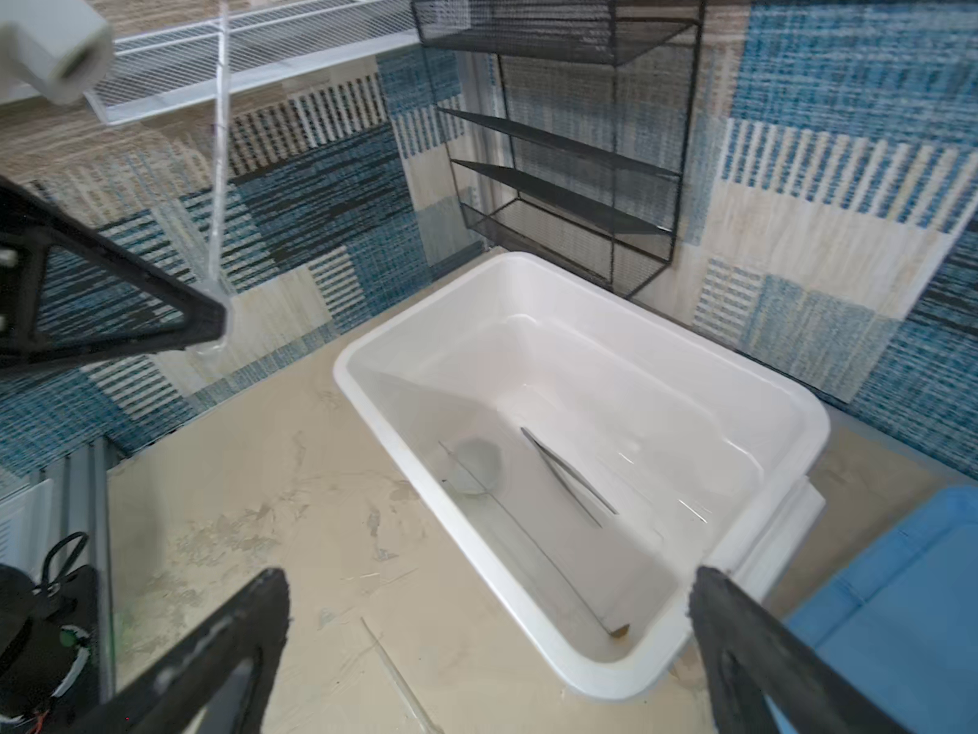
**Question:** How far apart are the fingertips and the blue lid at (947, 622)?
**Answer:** 438 mm

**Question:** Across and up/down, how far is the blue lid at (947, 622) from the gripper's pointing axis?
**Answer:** 353 mm to the right; 222 mm down

